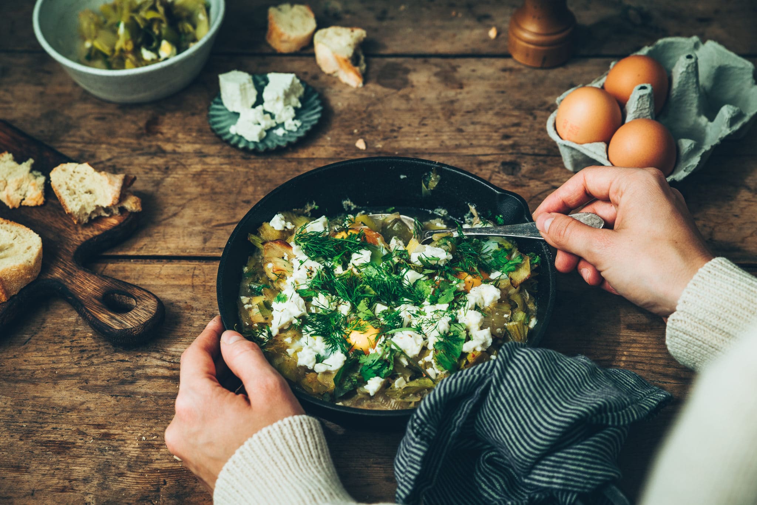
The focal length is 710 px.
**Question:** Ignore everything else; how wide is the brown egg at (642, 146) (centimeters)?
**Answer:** 4.5 cm

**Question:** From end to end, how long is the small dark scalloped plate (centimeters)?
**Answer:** 9.2 cm

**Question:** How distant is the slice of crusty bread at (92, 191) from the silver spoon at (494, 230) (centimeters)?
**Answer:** 29.4 cm

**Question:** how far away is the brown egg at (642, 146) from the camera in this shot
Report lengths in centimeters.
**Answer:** 49.0 cm

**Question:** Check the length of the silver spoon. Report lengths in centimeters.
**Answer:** 15.2 cm

